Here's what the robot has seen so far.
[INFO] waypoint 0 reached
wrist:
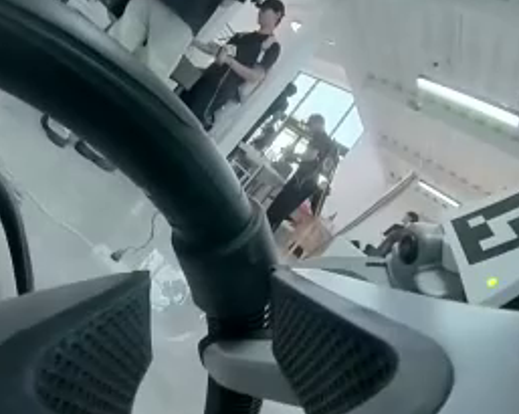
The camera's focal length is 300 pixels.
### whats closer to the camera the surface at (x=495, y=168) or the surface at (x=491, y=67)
the surface at (x=491, y=67)

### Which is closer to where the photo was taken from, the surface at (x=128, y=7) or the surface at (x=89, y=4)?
the surface at (x=128, y=7)

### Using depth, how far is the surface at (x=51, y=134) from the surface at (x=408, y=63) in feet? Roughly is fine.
13 ft

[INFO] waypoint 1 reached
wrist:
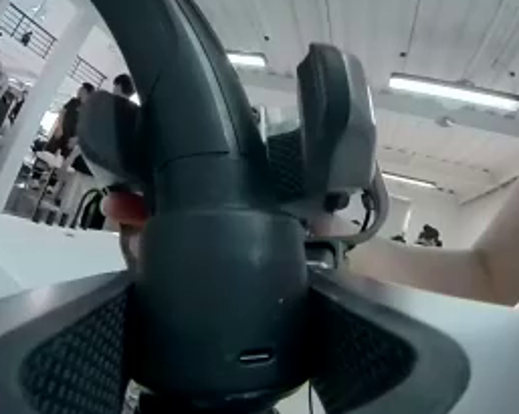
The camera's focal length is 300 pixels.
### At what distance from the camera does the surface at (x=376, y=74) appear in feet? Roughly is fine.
10 ft

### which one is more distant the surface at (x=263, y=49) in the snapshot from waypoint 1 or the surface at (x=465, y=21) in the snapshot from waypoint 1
the surface at (x=263, y=49) in the snapshot from waypoint 1

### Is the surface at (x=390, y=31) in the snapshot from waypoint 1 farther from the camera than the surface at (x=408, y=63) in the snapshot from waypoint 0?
no

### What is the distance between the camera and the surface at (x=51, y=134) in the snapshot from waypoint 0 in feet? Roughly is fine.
4 ft

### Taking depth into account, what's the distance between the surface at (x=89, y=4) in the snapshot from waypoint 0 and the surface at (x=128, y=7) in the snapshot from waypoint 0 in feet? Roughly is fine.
4 ft

